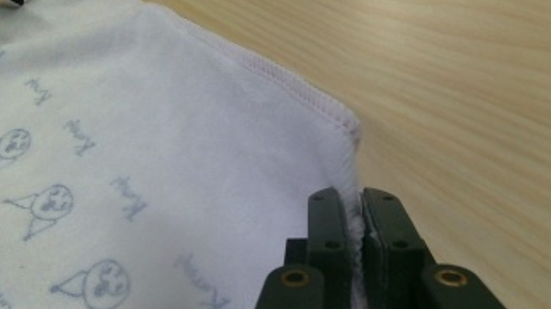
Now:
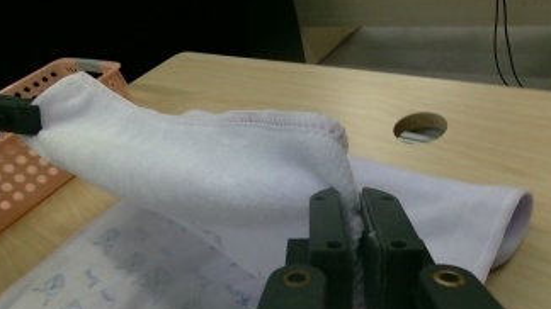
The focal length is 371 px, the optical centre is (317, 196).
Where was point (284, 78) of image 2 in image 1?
out of view
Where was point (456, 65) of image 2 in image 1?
out of view
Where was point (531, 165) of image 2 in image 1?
out of view
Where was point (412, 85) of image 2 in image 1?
out of view
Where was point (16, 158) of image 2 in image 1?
out of view
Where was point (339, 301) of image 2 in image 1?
on the gripper
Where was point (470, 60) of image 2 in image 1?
out of view
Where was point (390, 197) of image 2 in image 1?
on the gripper
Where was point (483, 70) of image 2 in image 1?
out of view
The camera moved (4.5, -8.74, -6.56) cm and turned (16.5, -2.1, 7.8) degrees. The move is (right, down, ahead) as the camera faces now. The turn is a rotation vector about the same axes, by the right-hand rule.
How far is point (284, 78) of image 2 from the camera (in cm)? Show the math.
In image 1: out of view, so can't triangulate
Estimated depth ≈ 50.0 cm
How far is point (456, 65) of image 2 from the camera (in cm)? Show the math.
In image 1: out of view, so can't triangulate
Estimated depth ≈ 152.7 cm
